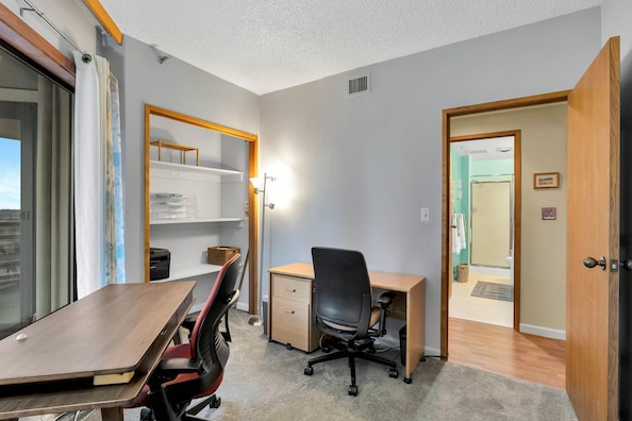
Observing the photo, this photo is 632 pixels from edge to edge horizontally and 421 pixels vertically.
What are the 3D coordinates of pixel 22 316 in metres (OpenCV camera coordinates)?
(-1.68, 0.61, 1.80)

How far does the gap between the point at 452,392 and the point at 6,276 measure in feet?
9.19

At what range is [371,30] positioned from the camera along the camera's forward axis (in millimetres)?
2404

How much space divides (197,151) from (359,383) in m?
2.97

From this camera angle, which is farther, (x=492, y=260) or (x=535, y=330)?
(x=492, y=260)

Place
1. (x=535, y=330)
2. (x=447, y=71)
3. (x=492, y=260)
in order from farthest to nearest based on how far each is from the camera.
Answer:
(x=492, y=260)
(x=535, y=330)
(x=447, y=71)

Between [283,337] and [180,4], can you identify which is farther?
[283,337]

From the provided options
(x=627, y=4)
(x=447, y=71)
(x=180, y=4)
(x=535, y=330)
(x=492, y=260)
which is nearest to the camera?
(x=627, y=4)

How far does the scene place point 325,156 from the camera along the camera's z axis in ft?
10.8

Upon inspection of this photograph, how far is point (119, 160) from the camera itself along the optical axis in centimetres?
234

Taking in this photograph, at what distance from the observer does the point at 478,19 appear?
7.39 feet

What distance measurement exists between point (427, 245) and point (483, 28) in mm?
1760

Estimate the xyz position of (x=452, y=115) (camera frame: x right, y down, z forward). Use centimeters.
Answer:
(117, -82, 265)

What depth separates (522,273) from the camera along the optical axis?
3293 millimetres

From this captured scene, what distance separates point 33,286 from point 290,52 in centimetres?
254

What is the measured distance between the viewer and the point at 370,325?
2227 millimetres

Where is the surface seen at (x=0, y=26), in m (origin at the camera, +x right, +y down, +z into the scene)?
(-1.48, -0.87, 1.47)

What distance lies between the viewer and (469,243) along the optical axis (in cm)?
667

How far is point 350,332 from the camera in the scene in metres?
2.21

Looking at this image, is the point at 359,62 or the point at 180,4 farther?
the point at 359,62

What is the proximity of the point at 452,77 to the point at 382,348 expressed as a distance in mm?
2468

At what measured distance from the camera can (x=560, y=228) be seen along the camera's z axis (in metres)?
3.16

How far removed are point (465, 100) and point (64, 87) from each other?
9.87ft
